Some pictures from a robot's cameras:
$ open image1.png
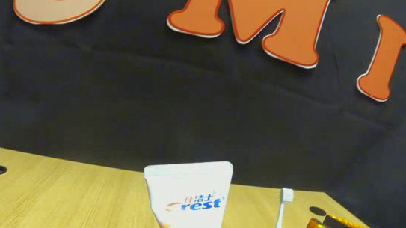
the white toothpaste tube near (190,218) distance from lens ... 3.9in
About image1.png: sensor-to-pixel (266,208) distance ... 22.2in
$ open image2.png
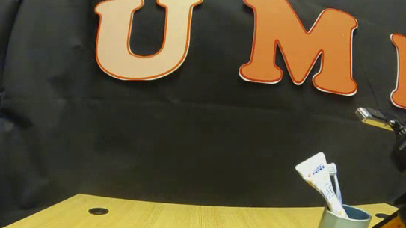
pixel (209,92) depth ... 25.4in
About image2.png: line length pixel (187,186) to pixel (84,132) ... 14.1in
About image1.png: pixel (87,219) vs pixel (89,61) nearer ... pixel (87,219)
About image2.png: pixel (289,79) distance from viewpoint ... 25.2in
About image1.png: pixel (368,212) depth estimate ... 28.2in
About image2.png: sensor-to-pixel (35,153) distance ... 22.8in
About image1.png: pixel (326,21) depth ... 20.3in
